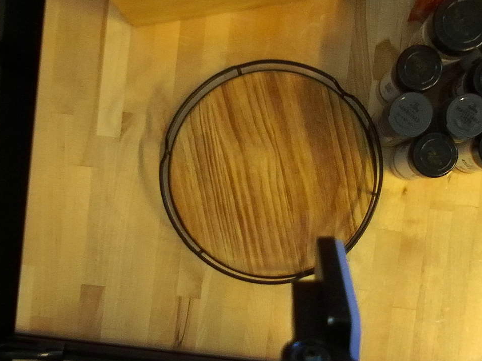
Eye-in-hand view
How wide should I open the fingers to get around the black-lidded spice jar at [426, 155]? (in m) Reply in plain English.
A grasp on the black-lidded spice jar at [426, 155] requires a jaw opening of about 0.039 metres.
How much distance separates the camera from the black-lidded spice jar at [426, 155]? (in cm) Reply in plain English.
The black-lidded spice jar at [426, 155] appears at a camera distance of 50.0 centimetres.
